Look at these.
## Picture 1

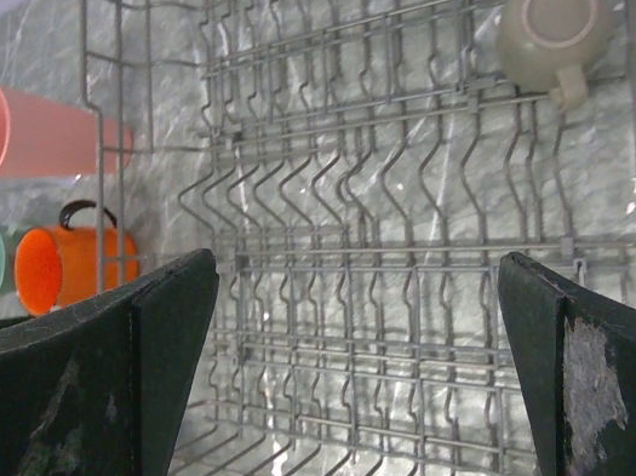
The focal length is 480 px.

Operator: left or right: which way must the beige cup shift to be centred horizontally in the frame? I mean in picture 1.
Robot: left
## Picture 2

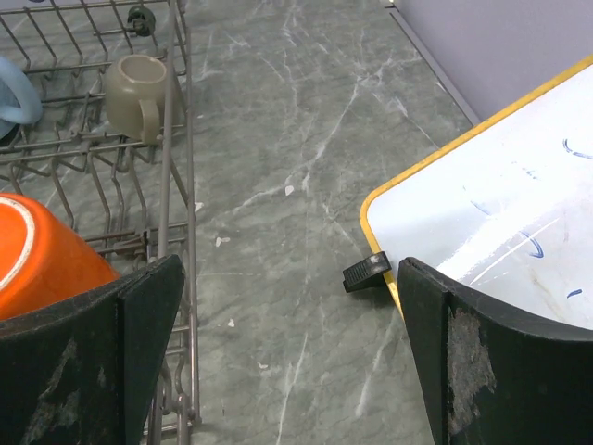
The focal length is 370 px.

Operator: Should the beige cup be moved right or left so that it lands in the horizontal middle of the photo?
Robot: right
